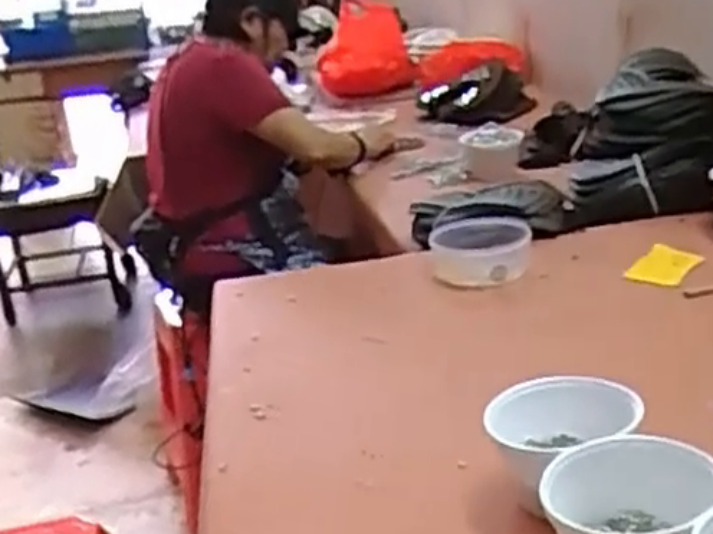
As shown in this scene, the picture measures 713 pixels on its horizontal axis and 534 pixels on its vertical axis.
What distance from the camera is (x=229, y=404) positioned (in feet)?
3.668

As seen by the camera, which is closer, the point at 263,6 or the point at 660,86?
the point at 660,86

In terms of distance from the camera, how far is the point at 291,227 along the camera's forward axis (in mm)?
2082

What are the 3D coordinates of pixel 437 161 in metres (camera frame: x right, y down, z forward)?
(0.164, -0.213, 1.954)

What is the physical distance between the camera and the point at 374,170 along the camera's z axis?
2000 millimetres

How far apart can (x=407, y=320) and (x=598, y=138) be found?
20.43 inches

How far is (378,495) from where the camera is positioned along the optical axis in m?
0.878

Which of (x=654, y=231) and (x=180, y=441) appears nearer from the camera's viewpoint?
(x=654, y=231)

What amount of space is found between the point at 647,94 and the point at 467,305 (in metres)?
0.486

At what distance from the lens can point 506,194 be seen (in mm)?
1458

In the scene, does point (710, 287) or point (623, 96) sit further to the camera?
point (623, 96)

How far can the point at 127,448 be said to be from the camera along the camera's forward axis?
2.674 metres

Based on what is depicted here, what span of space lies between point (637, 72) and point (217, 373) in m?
0.808

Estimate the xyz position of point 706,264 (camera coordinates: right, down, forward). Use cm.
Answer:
(45.6, -0.3, 122.9)

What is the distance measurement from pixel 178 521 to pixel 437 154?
1078 millimetres

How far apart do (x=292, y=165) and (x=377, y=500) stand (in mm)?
1391

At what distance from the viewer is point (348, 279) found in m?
1.383

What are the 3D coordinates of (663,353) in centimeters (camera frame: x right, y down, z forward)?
(34.5, 9.8, 106.6)

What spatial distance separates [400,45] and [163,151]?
776 mm

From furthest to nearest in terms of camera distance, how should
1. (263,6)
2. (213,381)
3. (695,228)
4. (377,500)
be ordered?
(263,6)
(695,228)
(213,381)
(377,500)

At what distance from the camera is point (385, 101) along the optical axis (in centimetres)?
253.2

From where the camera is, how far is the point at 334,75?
279.8 cm

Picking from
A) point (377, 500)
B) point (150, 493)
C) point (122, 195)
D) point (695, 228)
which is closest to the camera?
point (377, 500)
